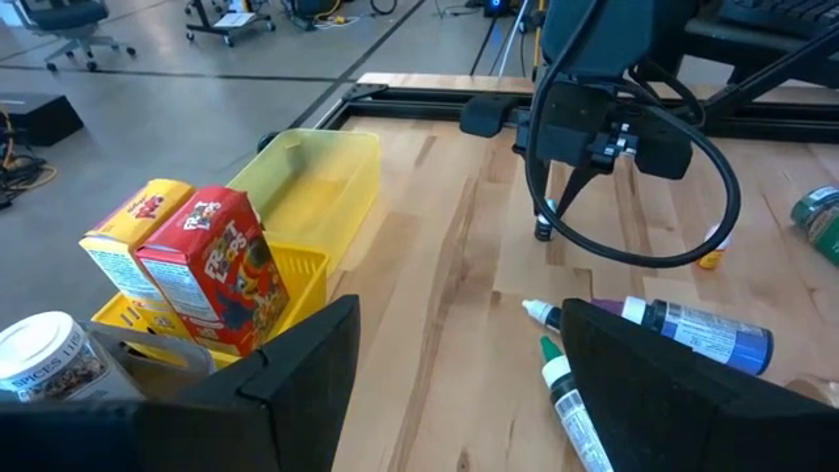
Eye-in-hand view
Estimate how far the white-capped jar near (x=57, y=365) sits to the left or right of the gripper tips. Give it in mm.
left by 210
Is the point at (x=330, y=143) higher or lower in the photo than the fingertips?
higher
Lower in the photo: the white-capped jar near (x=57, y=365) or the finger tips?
the white-capped jar near (x=57, y=365)
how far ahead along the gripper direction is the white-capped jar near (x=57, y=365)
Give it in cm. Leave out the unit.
9.5
